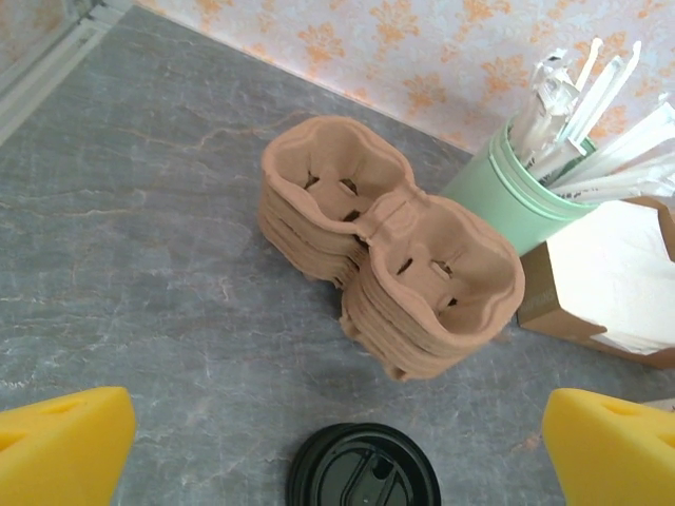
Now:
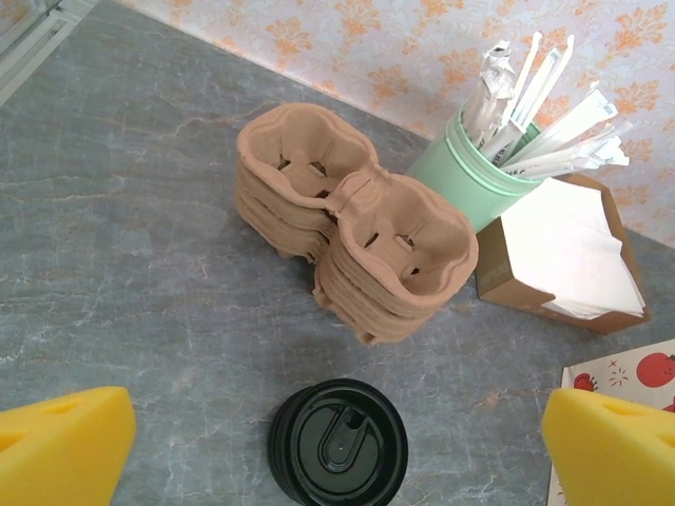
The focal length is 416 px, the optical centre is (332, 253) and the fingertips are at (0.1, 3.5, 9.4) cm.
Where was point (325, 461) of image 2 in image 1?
out of view
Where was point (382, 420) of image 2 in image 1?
[412, 470]
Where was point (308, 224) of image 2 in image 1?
[336, 249]
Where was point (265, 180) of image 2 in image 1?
[291, 202]
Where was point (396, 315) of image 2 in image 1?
[430, 353]
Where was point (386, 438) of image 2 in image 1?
[416, 490]
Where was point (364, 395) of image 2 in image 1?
[393, 443]
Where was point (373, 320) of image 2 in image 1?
[405, 356]
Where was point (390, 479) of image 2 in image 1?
out of view
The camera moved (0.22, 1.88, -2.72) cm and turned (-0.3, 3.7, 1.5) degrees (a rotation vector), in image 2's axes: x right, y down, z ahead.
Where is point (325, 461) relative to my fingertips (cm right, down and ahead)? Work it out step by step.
Same point in image 1: out of view, so can't triangulate
Depth ≈ 29.0 cm
Right of the camera = (x − centre x) × depth / focal length = (325 − 332) × 29.0 / 416 = -0.5 cm
Down from the camera = (y − centre y) × depth / focal length = (461 − 253) × 29.0 / 416 = 14.5 cm
From the fingertips = (right, down, depth) − fingertips = (-0.5, 14.5, 29.0) − (0.1, 3.5, 9.4) = (-0.6, 11.0, 19.6) cm
Would the fingertips close on that exact spot? no
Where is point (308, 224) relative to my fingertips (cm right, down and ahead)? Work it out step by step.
Same point in image 1: (336, 249)
Lens distortion: small
Corrected for the turn = (336, 249) rotated by (0.3, -3.7, -1.5) degrees = (309, 247)
Shift in y = 247 − 224 = 23 px
Pixels from centre = 247 − 253 = -6 px
Depth = (focal length × move down − pixels from centre × move ahead) / shift = (416 × 1.88 − (-6) × (-2.72)) / 23 = (782.08 − 16.32) / 23 = 765.76 / 23 = 33.3 cm
Right of the camera = (x − centre x) × depth / focal length = (308 − 332) × 33.3 / 416 = -1.9 cm
Down from the camera = (y − centre y) × depth / focal length = (224 − 253) × 33.3 / 416 = -2.3 cm
From the fingertips = (right, down, depth) − fingertips = (-1.9, -2.3, 33.3) − (0.1, 3.5, 9.4) = (-2.0, -5.8, 23.9) cm
Would the fingertips close on that exact spot? no
